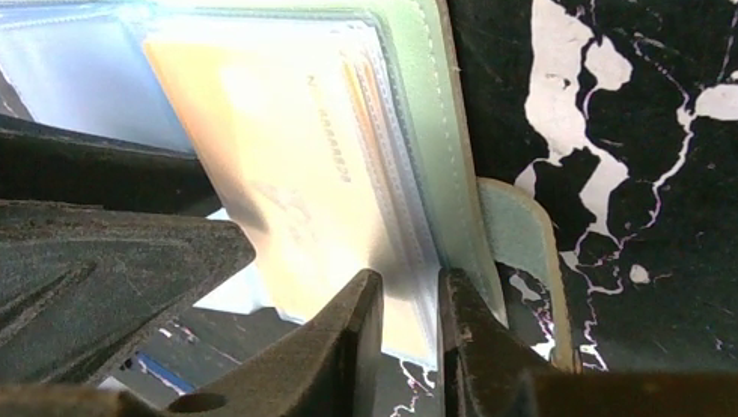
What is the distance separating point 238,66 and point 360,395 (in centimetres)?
7.3

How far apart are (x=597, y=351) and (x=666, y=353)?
1.6cm

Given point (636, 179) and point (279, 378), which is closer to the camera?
point (279, 378)

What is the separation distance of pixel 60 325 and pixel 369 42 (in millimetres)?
89

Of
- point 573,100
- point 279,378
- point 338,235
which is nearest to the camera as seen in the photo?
point 279,378

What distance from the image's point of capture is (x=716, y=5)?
8.2 cm

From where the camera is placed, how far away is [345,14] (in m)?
0.119

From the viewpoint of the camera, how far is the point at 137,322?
0.154 meters

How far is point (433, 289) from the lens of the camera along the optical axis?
15.1 centimetres

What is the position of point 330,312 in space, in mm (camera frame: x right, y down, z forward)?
(-6, 18, 112)

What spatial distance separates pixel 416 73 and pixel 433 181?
0.024 metres

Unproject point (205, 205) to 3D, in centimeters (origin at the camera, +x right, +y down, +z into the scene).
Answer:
(-4.4, -0.1, 18.2)

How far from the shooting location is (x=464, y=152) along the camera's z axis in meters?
0.123

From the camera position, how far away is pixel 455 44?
112mm

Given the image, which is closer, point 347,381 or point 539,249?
point 347,381

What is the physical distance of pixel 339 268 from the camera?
6.46 inches

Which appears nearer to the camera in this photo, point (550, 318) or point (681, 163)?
point (681, 163)

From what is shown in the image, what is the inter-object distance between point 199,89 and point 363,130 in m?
0.043

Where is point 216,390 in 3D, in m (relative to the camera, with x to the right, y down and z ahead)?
(-0.018, 0.022, 0.081)

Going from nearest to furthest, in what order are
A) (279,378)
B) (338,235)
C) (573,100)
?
(279,378) → (573,100) → (338,235)

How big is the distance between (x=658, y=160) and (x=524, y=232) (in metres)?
0.034

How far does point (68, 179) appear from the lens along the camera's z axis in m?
0.168

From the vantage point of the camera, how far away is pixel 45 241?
0.134 metres
